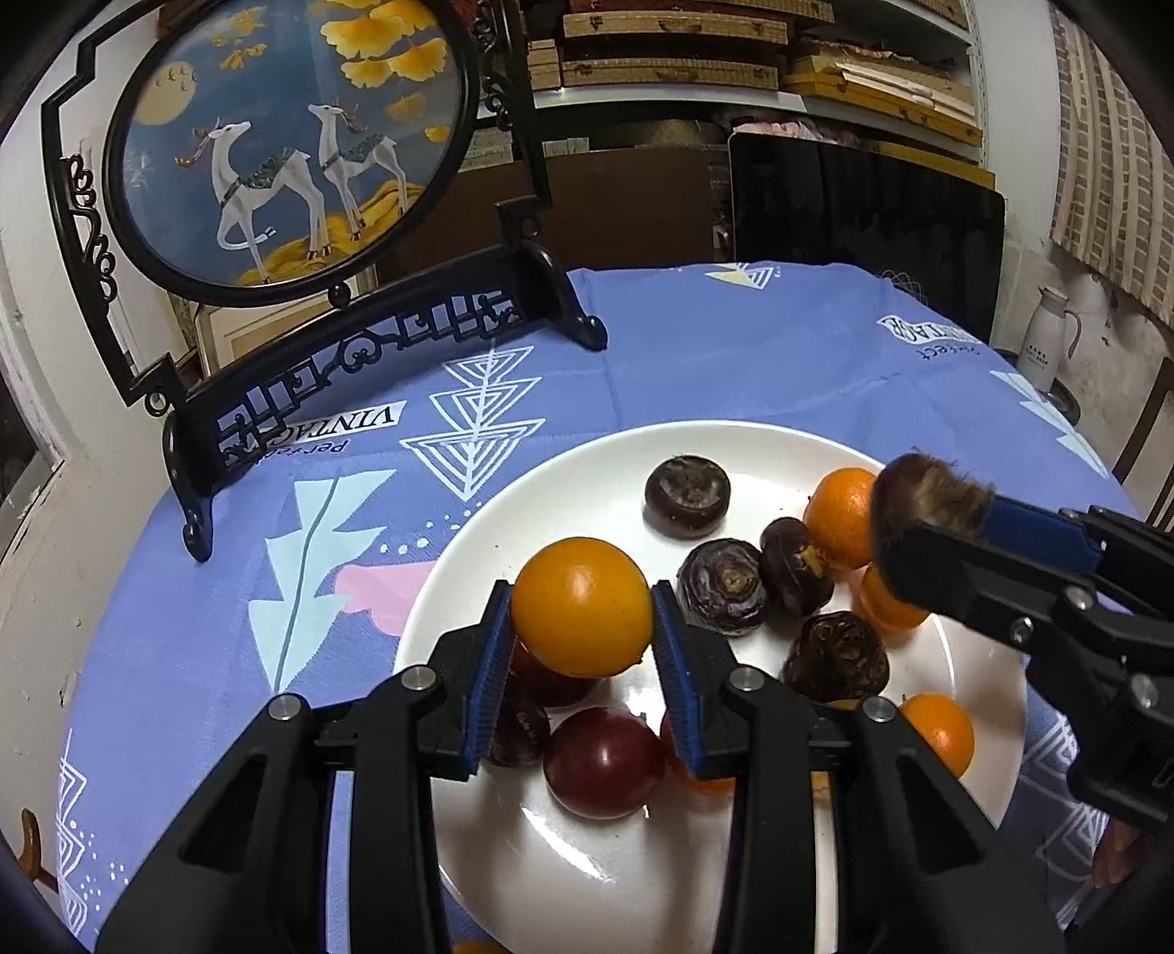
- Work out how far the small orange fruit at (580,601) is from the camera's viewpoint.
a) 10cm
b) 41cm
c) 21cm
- a
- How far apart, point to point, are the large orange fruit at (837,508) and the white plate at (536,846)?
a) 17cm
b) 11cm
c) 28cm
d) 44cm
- a
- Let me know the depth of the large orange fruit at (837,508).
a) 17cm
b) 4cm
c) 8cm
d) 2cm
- a
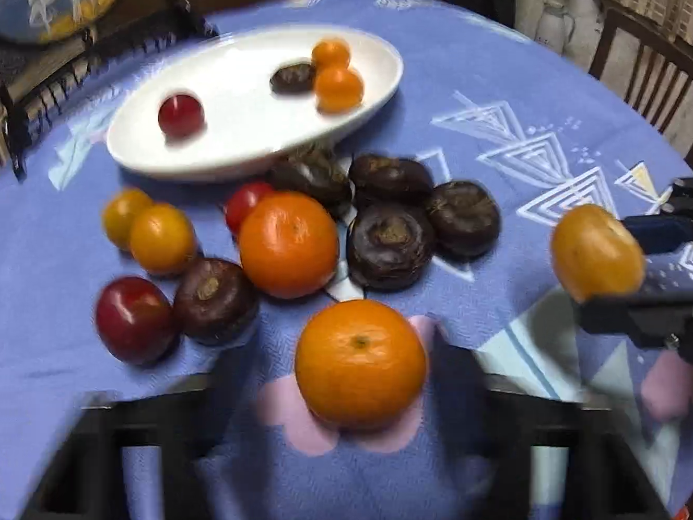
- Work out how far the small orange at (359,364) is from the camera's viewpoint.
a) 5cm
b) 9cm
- b
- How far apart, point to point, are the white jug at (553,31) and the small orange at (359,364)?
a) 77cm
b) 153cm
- b
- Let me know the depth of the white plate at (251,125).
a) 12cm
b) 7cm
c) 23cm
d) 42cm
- c
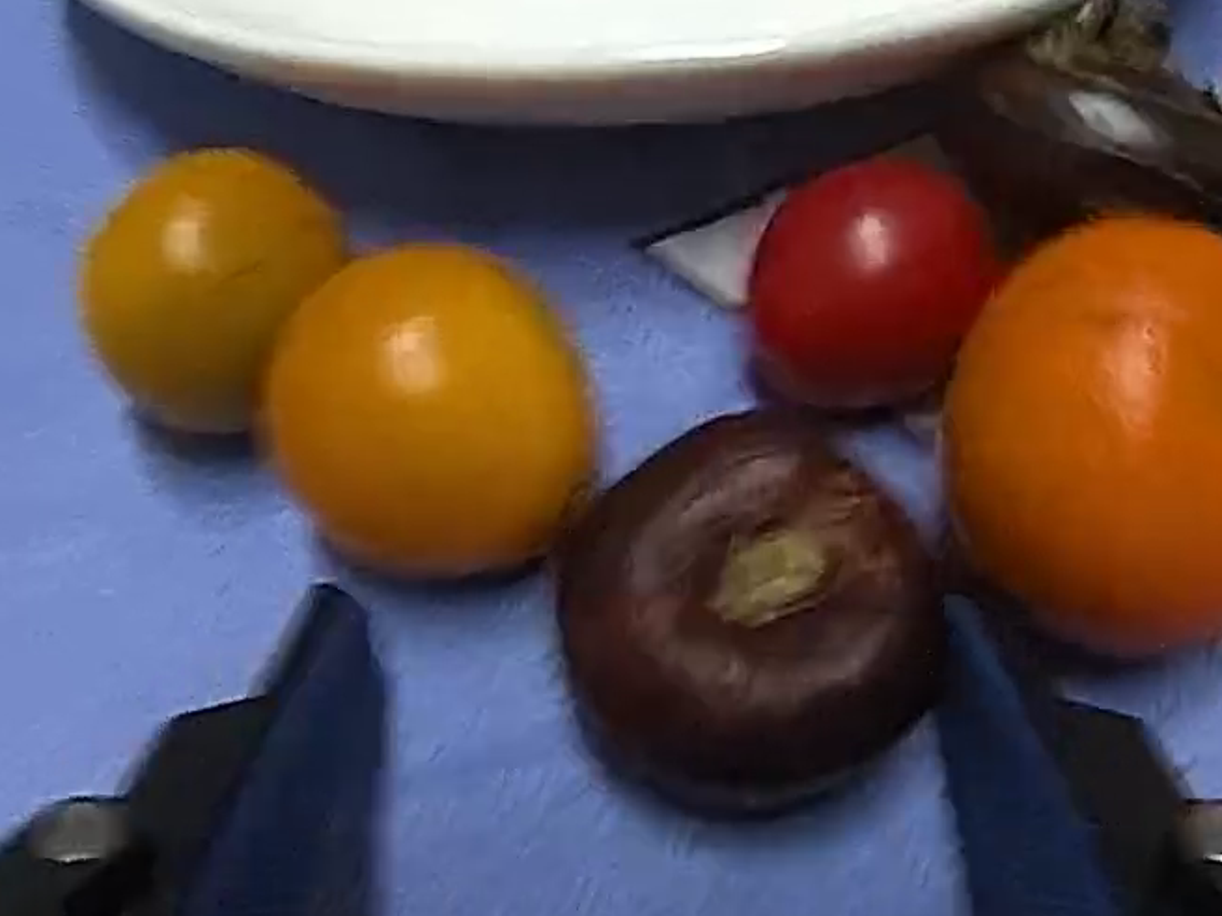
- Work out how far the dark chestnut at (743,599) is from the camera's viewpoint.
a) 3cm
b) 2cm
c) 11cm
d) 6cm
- c
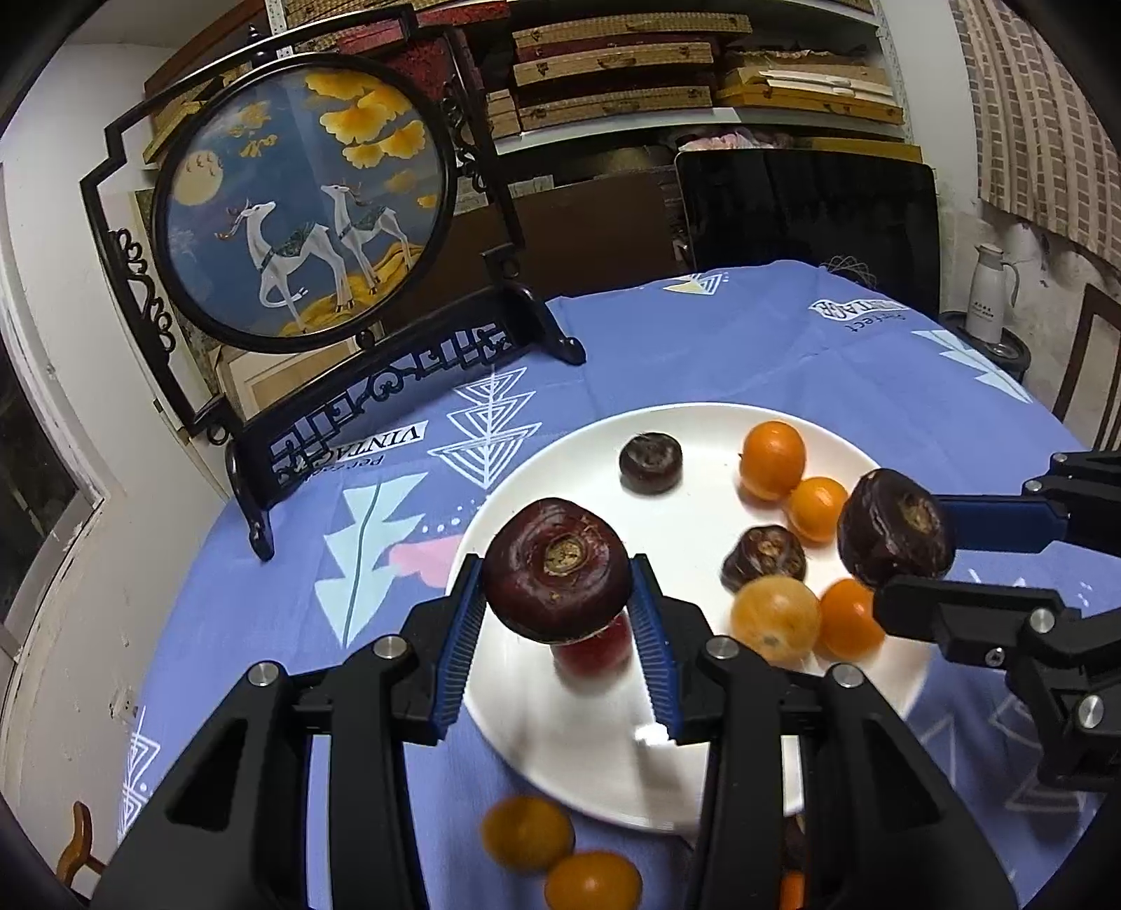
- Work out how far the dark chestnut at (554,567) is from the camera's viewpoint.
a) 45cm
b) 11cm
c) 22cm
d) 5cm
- b
